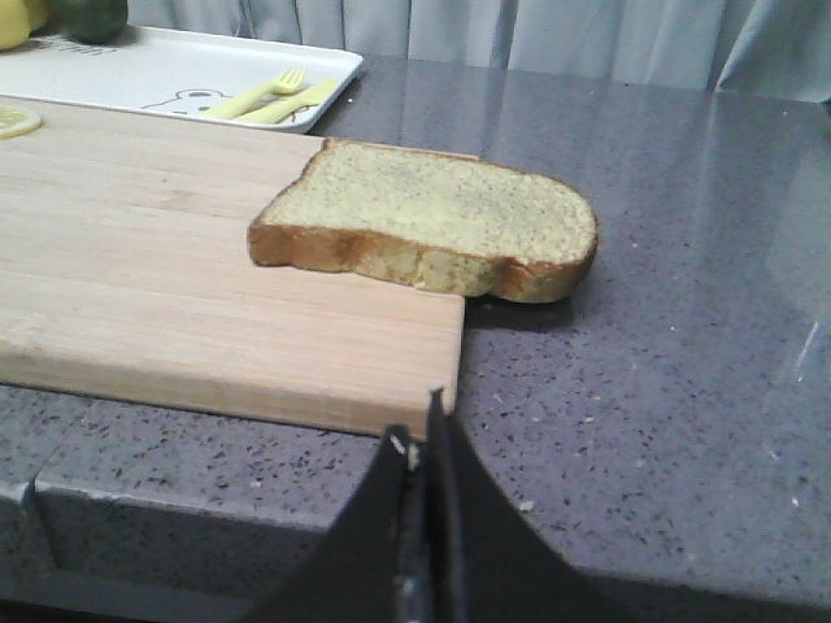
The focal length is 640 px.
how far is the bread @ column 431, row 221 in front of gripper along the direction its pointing Looks like 17.2 centimeters.
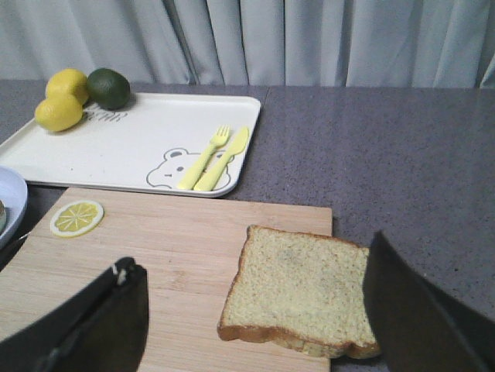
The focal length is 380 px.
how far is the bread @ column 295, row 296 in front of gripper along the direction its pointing Looks like 17.4 centimeters.
